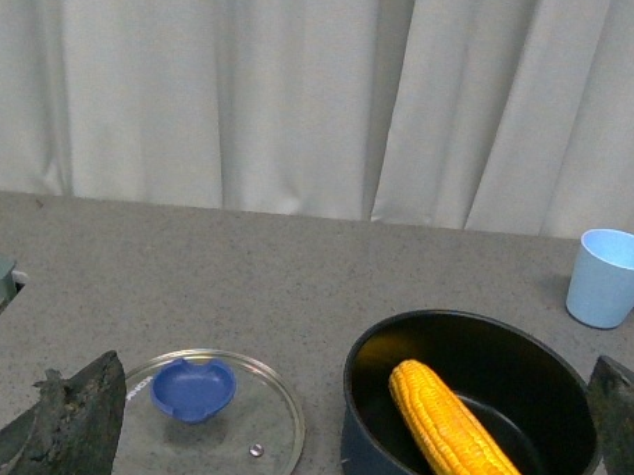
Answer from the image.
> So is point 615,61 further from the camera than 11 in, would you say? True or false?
true
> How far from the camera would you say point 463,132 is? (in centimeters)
about 68.9 cm
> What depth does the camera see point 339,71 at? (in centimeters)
about 63.8 cm
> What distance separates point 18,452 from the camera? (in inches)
about 2.7 in
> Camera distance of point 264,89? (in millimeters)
about 668 mm
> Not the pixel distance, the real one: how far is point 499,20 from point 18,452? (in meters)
about 0.660 m
